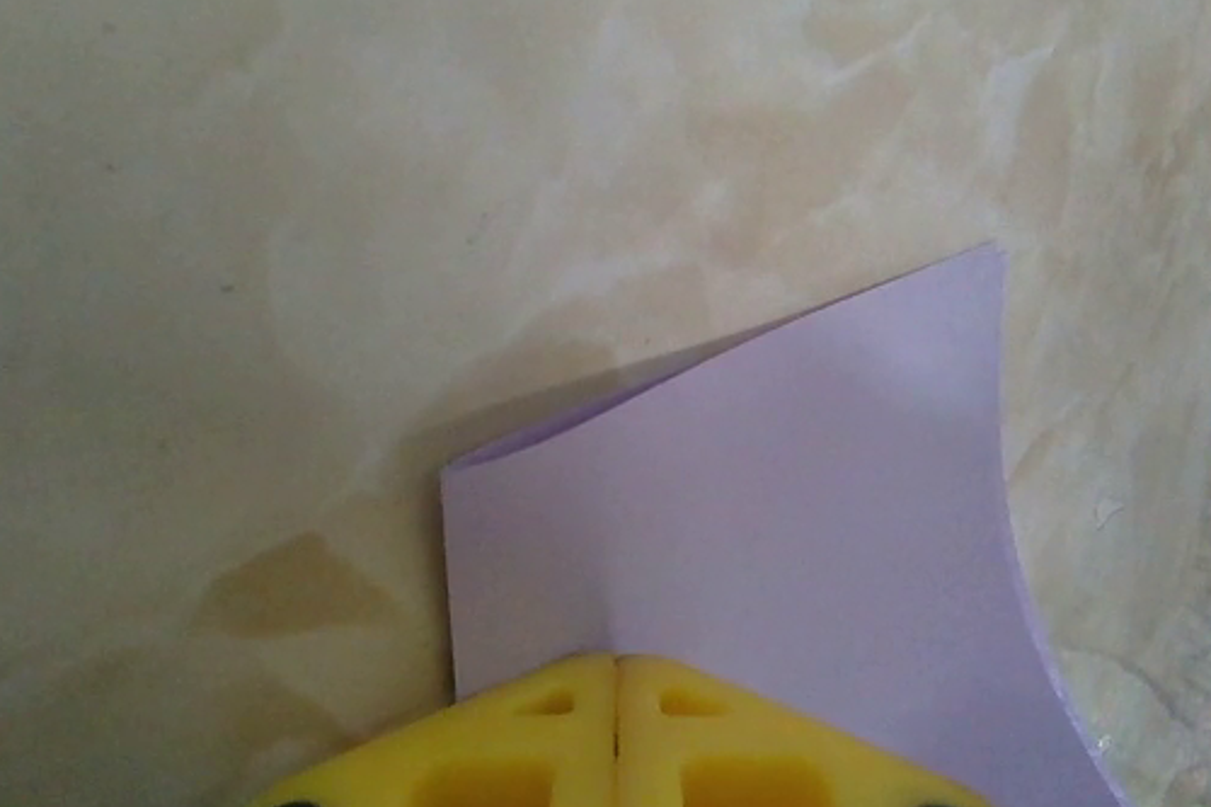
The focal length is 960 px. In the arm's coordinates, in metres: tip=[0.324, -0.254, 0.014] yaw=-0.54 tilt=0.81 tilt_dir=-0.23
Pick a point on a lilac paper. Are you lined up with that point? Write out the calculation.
Lilac paper: at (781, 517)
Going straight down, the gripper lands at: (604, 699)
Error right in the picture ≈ 0.026 m
Error up in the picture ≈ 0.012 m
Picture right, in the arm's axes = (cos(yaw), sin(yaw)) = (cos(-0.54), sin(-0.54)) = (0.858, -0.514)
Picture up, in the arm's axes = (-sin(yaw), cos(yaw)) = (0.514, 0.858)
Move = error right × picture right + error up × picture up = 0.026 × (0.858, -0.514) + 0.012 × (0.514, 0.858) = (0.028, -0.003) m
New position = tip + move = (0.324, -0.254) + (0.028, -0.003) = (0.352, -0.257) m
Distance to move = √(0.028² + (-0.003)²) = 0.028 m
Lined up (within 0.02 m)? 0.028 ≥ 0.02, so no
